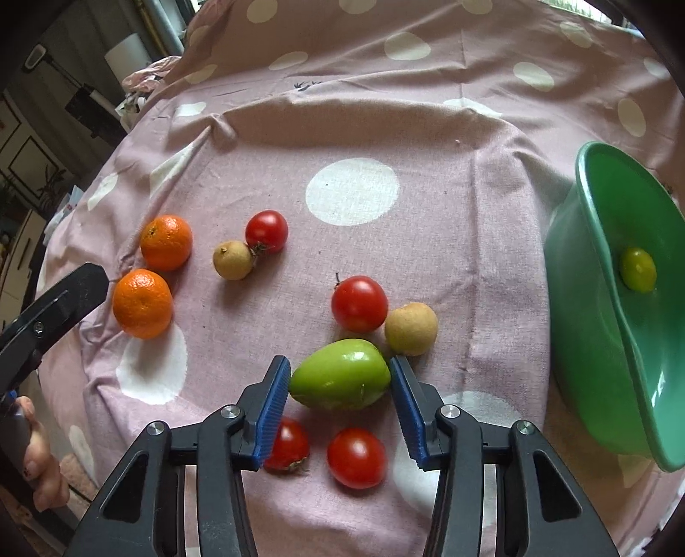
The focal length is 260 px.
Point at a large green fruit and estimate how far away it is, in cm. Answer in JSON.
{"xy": [348, 374], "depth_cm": 10.7}
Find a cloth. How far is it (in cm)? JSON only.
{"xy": [412, 138], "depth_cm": 18.3}
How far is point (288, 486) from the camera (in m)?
0.096
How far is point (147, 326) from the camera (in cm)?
13.5
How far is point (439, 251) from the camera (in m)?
0.149
